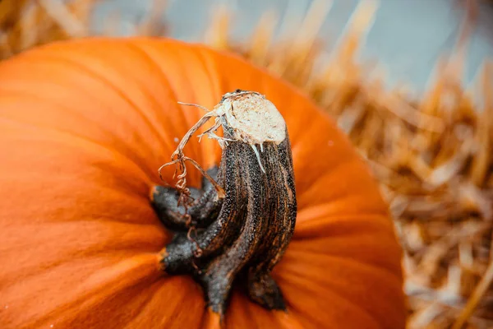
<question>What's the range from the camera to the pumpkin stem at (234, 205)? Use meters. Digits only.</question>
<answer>0.325</answer>
